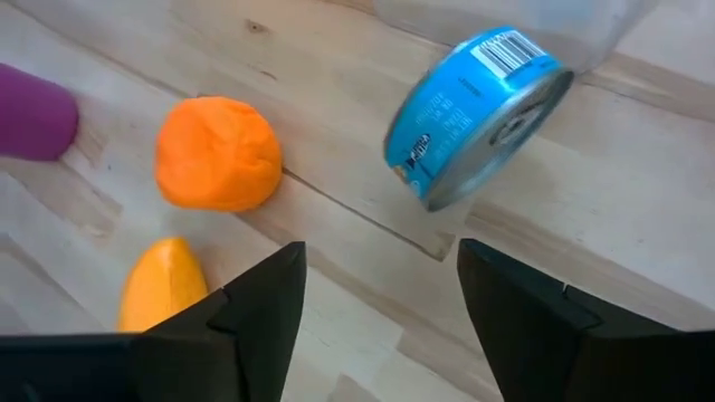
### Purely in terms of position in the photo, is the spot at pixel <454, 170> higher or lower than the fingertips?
higher

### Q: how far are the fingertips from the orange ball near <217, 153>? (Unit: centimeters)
13.3 cm

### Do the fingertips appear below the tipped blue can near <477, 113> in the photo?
yes

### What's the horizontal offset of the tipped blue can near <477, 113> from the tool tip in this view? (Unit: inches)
1.3 in right

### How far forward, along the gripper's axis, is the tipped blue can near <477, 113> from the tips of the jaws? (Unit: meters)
0.037 m

